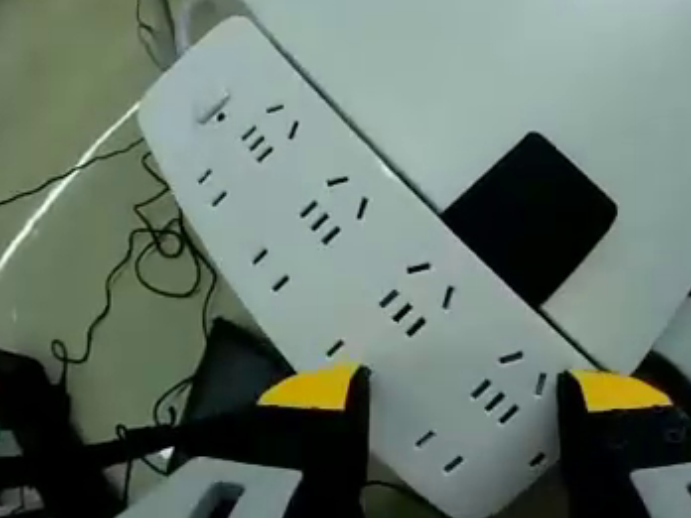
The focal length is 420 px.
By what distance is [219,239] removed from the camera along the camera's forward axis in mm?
157

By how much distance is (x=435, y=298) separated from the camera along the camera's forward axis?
0.443 feet

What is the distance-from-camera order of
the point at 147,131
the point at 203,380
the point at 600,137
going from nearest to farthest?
the point at 600,137 < the point at 147,131 < the point at 203,380

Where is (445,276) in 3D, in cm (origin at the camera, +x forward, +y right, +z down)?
(13.5, 3.3, 0.6)

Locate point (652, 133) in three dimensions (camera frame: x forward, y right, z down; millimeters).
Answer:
(142, 135, -52)

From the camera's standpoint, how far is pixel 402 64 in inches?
6.66

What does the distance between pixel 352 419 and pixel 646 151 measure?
15.9cm

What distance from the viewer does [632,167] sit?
14.2cm

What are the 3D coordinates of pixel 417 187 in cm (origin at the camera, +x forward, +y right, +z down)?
(15.7, 2.8, -2.7)

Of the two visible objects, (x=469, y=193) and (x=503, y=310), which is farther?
(x=469, y=193)

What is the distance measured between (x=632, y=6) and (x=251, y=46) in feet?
0.669

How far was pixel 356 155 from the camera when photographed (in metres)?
0.149

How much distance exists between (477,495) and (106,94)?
153.6 centimetres

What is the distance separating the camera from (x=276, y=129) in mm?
158

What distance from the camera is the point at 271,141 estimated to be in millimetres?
157

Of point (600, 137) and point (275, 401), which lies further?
point (600, 137)

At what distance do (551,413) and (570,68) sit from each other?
0.149 meters

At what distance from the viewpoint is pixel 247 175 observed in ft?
0.516

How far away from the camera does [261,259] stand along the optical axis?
151mm

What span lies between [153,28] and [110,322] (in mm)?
770

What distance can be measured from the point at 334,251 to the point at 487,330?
5.8 cm

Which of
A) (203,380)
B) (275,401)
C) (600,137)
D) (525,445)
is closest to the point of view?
(275,401)

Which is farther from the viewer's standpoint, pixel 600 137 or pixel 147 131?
pixel 147 131
